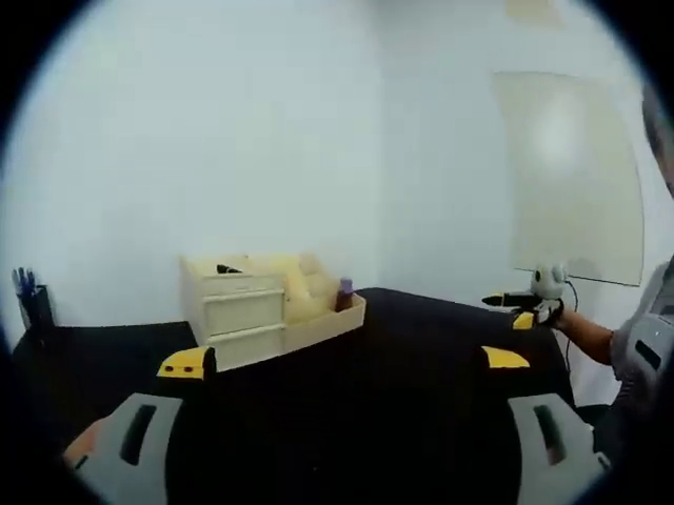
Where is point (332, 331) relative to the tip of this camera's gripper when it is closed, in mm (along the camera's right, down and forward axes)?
(-15, 108, 303)

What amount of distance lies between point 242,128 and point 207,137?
0.301ft

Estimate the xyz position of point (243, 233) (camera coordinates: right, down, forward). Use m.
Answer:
(-0.227, -0.046, 0.485)

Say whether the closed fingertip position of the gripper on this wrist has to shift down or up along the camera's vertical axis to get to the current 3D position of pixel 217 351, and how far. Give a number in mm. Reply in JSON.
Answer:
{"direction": "down", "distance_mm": 88}

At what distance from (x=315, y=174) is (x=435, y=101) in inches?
21.90

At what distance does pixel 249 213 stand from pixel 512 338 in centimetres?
69.7

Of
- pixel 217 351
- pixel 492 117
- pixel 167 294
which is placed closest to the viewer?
pixel 217 351

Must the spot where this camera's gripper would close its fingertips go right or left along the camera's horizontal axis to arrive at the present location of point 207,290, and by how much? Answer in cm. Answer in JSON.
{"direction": "left", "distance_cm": 16.6}

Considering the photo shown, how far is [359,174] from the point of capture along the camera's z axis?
76.4 cm

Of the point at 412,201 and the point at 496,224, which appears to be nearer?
the point at 496,224

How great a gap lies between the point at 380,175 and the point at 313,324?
65.5cm

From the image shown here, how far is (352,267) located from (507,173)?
0.634m

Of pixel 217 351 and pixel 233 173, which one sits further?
pixel 233 173

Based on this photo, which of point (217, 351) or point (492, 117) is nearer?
point (217, 351)

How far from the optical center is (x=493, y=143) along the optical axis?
54.5cm

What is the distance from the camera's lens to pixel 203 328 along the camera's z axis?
0.800ft

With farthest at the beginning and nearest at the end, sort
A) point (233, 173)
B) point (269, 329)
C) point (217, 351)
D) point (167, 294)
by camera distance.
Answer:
point (233, 173) > point (167, 294) > point (269, 329) > point (217, 351)

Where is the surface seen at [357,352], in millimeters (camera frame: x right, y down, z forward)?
(29, 179, 370)

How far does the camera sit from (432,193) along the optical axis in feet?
2.332

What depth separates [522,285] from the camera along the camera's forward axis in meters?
0.522

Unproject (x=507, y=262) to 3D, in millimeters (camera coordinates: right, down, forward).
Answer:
(520, 30, 558)

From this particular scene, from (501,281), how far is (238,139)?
0.841m

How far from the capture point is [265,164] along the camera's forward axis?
0.500 m

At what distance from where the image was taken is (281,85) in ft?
1.570

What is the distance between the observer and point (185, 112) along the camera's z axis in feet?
1.044

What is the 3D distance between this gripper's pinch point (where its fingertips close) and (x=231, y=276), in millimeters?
203

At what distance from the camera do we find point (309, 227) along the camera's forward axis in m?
0.634
